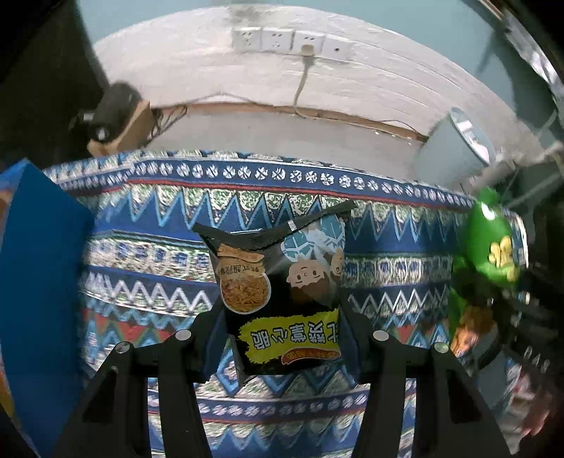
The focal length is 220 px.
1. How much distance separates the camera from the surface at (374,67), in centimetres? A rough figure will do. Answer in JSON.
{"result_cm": 46}
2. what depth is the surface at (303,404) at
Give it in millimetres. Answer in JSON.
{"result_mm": 147}
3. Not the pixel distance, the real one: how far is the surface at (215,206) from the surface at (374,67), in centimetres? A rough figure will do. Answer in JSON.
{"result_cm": 67}
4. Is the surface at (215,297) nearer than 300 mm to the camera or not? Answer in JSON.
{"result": true}
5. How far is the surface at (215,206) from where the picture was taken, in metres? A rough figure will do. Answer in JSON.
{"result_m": 0.17}
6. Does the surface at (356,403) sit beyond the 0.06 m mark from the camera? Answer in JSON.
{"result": true}
